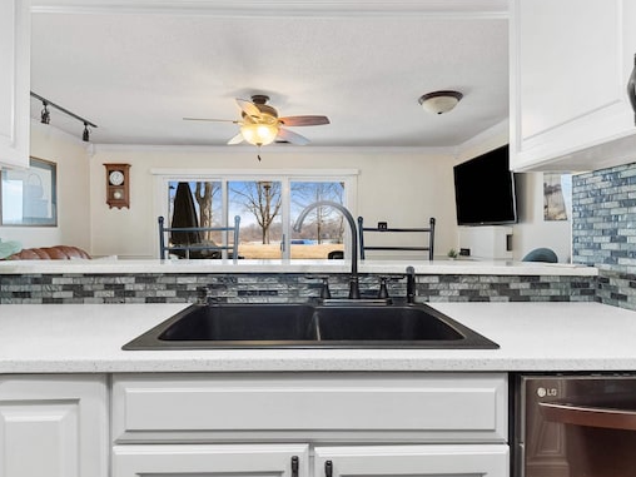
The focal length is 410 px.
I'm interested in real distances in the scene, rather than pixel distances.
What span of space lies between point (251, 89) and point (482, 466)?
10.2 ft

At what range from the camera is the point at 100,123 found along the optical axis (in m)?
4.31

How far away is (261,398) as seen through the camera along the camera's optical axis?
87 cm

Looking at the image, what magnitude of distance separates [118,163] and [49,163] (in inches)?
40.2

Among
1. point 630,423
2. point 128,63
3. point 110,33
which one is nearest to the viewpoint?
point 630,423

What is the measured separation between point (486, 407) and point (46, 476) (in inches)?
36.5

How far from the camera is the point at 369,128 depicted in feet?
15.0

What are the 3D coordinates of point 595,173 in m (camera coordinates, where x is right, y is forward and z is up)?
(1.01, 1.51, 0.24)

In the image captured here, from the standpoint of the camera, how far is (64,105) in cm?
369

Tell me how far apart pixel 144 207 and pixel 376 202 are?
3078 millimetres

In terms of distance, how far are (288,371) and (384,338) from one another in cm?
60

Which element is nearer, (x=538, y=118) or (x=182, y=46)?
(x=538, y=118)

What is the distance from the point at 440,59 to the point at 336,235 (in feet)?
10.2

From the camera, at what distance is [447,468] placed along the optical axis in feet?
2.88

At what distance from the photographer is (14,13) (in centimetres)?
133

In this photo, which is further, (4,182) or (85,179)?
(85,179)

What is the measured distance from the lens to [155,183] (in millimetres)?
5445

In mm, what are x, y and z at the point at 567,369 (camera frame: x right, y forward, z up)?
(517, 864, -272)

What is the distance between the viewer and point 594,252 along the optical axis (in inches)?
60.5

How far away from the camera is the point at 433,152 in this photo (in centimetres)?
551

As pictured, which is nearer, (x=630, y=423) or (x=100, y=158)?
(x=630, y=423)

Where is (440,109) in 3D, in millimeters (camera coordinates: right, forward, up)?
(1018, 3454, 1078)

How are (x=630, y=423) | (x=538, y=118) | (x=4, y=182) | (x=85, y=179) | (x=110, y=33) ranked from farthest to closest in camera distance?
(x=85, y=179) > (x=4, y=182) > (x=110, y=33) > (x=538, y=118) > (x=630, y=423)
